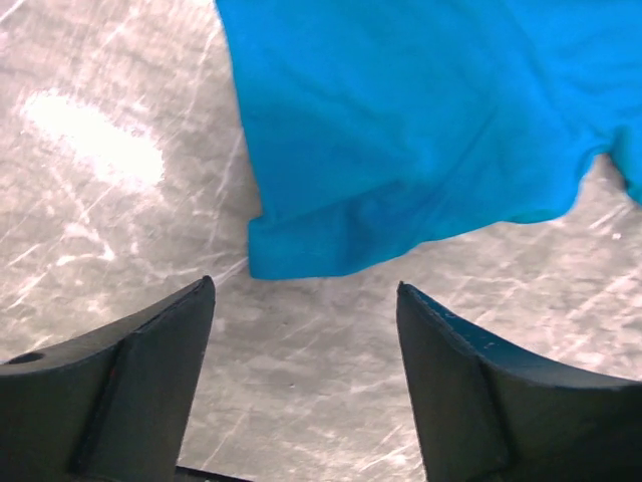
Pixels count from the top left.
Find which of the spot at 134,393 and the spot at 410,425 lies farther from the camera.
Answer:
Between the spot at 134,393 and the spot at 410,425, the more distant from the lens is the spot at 410,425.
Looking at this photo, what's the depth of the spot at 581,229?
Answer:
Seen from the camera, the spot at 581,229 lies at a depth of 23.1 cm.
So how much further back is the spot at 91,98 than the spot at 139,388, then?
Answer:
The depth of the spot at 91,98 exceeds that of the spot at 139,388 by 6.4 cm.
